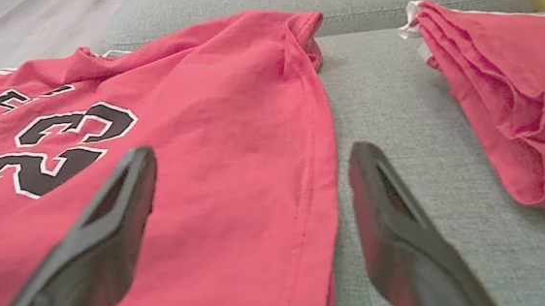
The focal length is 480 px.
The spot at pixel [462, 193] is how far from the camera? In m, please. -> 0.227
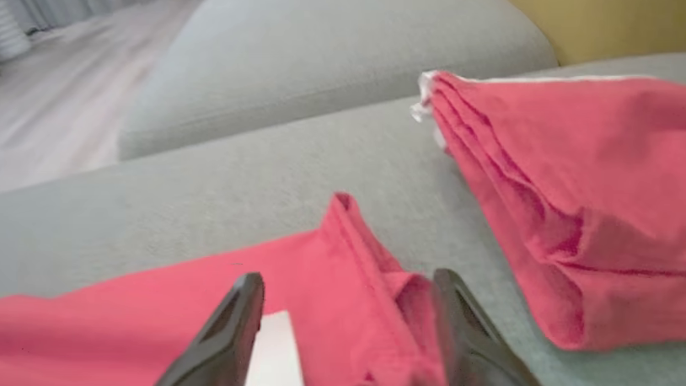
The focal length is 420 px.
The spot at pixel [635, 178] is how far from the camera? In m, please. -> 0.163
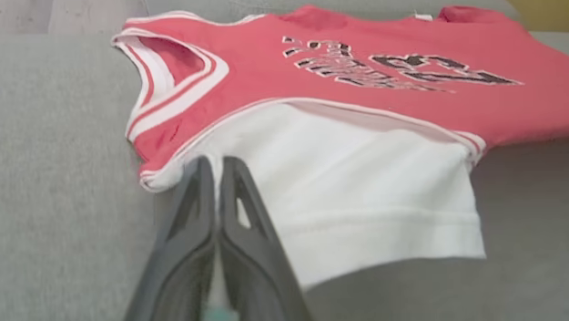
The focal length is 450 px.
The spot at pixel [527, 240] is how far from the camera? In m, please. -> 0.262
